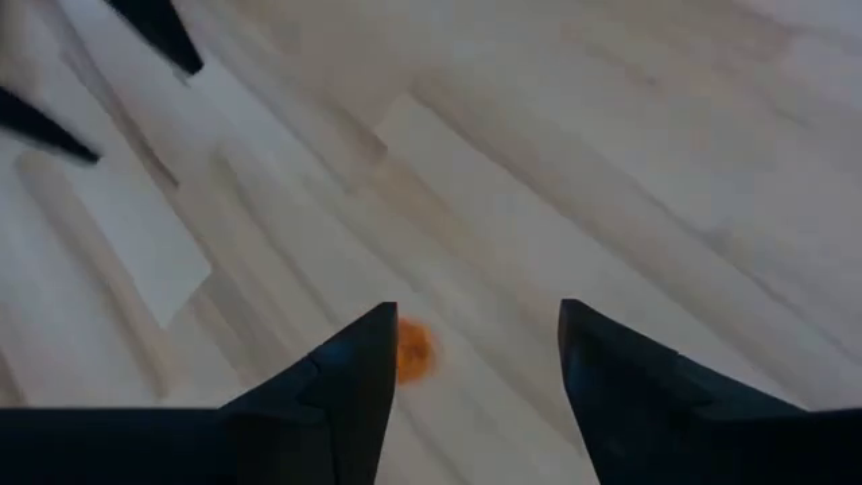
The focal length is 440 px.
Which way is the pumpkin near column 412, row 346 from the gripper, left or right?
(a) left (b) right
a
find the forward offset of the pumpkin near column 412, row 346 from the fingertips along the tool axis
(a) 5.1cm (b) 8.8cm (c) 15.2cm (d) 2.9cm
a
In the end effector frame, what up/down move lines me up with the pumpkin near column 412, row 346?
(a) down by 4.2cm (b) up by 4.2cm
a
